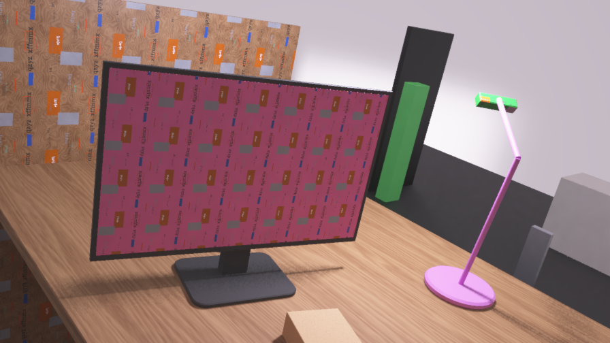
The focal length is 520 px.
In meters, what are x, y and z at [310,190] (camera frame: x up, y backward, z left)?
(-0.039, -1.077, -0.012)

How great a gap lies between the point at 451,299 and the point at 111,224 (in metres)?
0.72

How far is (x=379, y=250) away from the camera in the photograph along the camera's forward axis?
1336 millimetres

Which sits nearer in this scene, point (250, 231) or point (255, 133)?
point (255, 133)

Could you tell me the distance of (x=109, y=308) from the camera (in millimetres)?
912

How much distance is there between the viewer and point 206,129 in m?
0.92

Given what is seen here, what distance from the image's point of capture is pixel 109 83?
31.94 inches

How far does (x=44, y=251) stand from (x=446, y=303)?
0.85 metres

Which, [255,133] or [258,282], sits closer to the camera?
[255,133]

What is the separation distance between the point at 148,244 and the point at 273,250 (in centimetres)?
35.1

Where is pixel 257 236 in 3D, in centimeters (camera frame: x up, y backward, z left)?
(-13.2, -105.8, 9.6)

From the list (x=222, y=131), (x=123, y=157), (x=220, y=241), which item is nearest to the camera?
(x=123, y=157)

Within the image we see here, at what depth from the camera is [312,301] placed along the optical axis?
3.464 ft

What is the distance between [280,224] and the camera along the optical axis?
1074 mm

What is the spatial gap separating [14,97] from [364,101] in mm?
904

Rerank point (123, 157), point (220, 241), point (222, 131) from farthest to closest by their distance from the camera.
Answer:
1. point (220, 241)
2. point (222, 131)
3. point (123, 157)

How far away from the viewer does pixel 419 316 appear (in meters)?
1.08

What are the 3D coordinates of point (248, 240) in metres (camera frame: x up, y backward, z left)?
(-0.139, -1.050, 0.114)

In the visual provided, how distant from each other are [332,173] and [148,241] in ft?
1.28

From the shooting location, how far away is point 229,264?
106.4cm

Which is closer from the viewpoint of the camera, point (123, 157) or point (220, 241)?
point (123, 157)

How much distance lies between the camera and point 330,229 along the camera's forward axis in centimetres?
114.3

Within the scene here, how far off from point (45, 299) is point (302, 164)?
104.4cm
